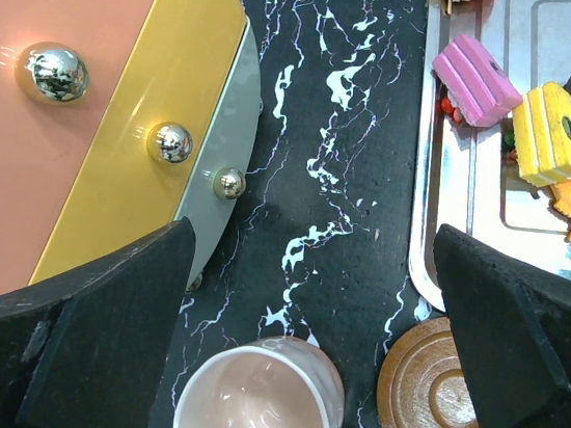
The left/right displacement of the pink cup at pixel (260, 386) relative to the tool tip is 3.9 centimetres left.
